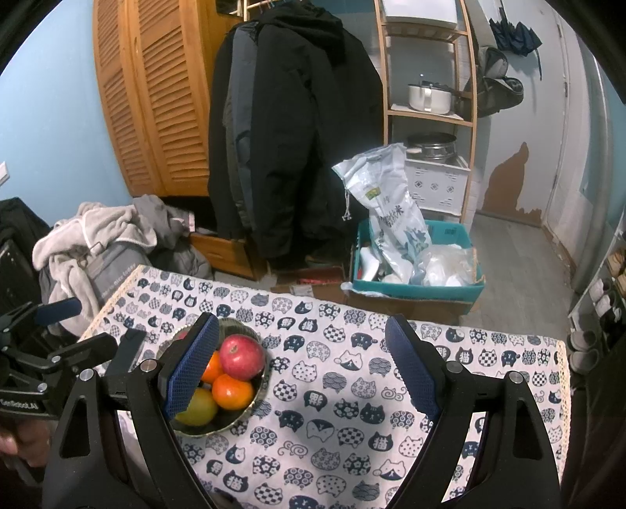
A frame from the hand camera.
Input: Distance of the spot at pixel (264, 59) from camera < 90 cm?
Output: yes
Input: Ranking the spot at pixel (184, 364) and the spot at pixel (256, 284) by distance from the camera, which comes out farther?
Output: the spot at pixel (256, 284)
Input: How far away from the viewer does the spot at pixel (408, 262) sit?
Output: approximately 59 cm
Input: Find out if the spot at pixel (220, 153) is farther than 41 cm from the camera
Output: yes
